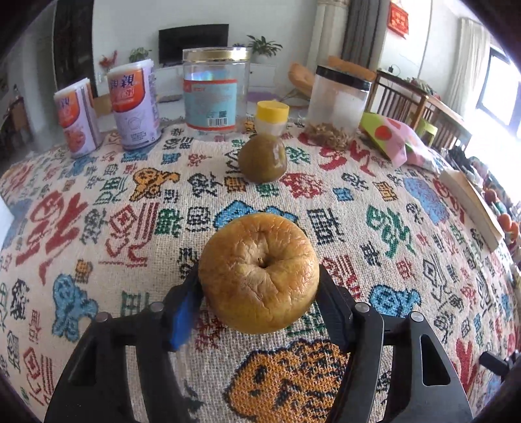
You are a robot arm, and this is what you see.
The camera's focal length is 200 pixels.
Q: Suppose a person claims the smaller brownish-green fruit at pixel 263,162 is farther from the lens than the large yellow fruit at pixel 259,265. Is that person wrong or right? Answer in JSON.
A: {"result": "right"}
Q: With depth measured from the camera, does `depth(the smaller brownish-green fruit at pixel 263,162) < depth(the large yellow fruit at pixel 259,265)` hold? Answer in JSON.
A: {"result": "no"}
